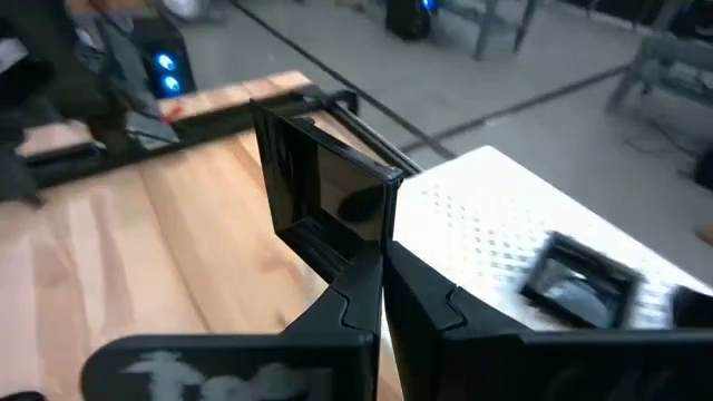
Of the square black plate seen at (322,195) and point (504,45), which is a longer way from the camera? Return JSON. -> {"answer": "point (504,45)"}
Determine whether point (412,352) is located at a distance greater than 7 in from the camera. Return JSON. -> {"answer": false}
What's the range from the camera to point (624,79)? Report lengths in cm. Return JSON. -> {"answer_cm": 266.3}
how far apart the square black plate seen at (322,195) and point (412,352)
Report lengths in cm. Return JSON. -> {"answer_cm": 6.1}
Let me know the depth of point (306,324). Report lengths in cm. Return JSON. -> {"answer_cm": 6.0}
